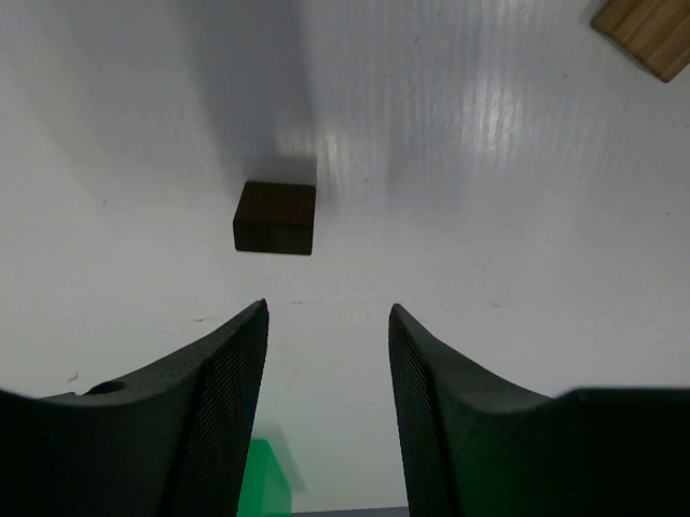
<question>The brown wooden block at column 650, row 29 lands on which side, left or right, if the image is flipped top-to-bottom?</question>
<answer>right</answer>
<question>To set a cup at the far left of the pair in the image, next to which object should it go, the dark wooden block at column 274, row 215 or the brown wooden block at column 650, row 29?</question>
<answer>the dark wooden block</answer>
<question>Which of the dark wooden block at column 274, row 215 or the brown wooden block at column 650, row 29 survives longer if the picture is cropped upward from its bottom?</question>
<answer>the brown wooden block</answer>
